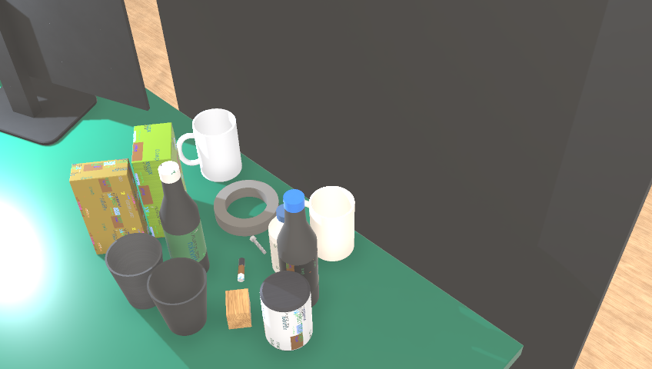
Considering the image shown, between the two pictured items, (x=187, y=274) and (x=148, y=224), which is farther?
(x=148, y=224)

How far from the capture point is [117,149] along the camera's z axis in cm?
144.8

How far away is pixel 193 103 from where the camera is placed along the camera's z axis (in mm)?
2188

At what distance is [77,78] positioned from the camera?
1.399 meters

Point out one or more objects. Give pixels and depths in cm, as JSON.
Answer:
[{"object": "mug", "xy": [332, 229], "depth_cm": 118.2}, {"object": "cup", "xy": [180, 288], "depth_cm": 115.8}]

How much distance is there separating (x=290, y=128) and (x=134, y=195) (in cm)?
74.6

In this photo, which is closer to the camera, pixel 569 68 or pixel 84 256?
pixel 569 68

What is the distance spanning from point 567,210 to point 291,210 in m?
0.586

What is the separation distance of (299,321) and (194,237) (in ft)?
0.722

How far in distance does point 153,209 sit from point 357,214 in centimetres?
74.1

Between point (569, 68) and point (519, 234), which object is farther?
point (519, 234)

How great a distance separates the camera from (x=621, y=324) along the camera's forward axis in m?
2.050

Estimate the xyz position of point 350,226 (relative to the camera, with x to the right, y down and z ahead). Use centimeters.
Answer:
(4.1, 6.9, 120.2)

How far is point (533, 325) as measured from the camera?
160.6 centimetres

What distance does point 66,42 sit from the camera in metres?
1.341

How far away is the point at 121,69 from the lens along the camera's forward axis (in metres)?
1.328

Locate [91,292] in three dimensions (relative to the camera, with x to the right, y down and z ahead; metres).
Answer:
(-0.385, 0.177, 1.203)

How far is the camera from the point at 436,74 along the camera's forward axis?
139.7 cm
